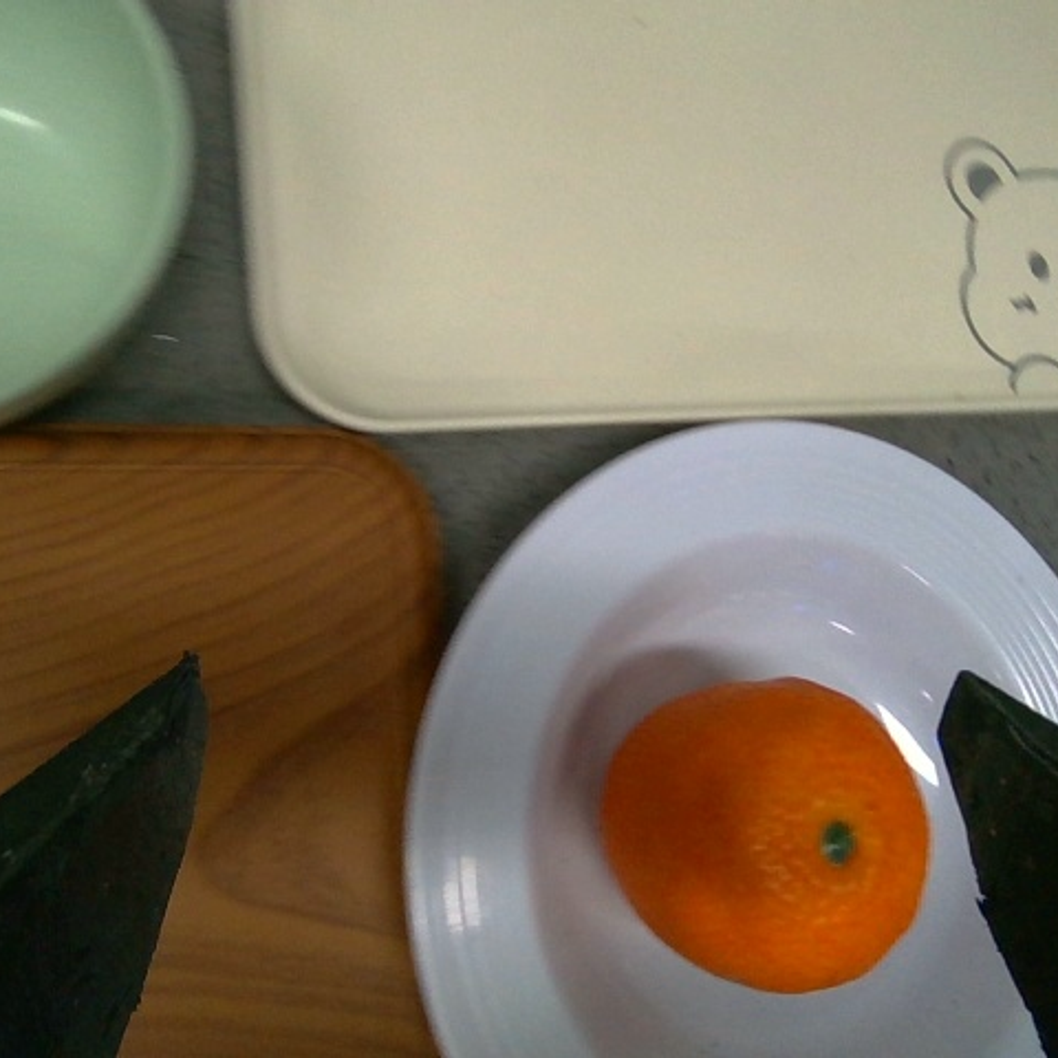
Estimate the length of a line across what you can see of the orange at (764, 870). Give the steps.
Physical size ≈ 6.4 cm
Endpoints: (764, 684), (764, 990)
Size in the image = 990 - 684 = 306 px
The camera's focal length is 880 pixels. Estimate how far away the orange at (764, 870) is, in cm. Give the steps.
Distance from the camera = focal length · physical size / size in the image = 880 · 6.4 / 306 = 18.4 cm
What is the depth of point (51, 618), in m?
0.21
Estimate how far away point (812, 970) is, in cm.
17.9
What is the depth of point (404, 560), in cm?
23.3
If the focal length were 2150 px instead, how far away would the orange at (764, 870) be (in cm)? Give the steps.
Distance from the camera = focal length · physical size / size in the image = 2150 · 6.4 / 306 = 45.0 cm
